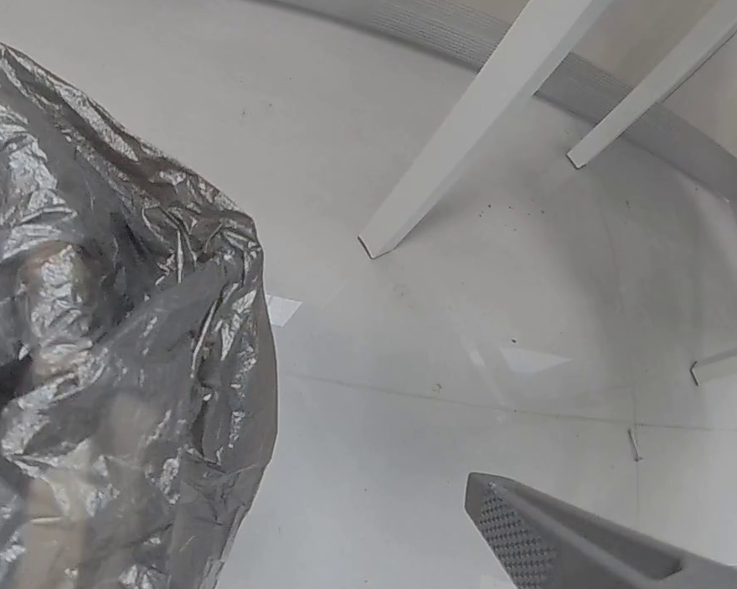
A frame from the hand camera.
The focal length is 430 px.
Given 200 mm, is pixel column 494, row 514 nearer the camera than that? Yes.
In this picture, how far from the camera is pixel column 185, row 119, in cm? 37.1 cm.
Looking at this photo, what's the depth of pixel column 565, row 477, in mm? 401 mm.
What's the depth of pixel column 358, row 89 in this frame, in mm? 474 mm.
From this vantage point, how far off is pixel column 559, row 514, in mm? 79 mm.
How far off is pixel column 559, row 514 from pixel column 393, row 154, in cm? 42.1 cm.
